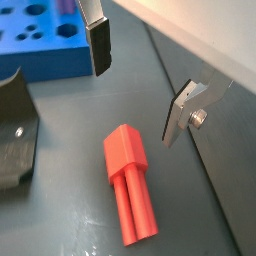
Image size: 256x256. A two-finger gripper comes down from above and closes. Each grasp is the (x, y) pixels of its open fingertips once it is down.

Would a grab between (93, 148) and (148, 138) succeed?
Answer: Yes

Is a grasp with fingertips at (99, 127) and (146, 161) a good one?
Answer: No

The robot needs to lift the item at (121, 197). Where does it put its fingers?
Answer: [[94, 165], [157, 168]]

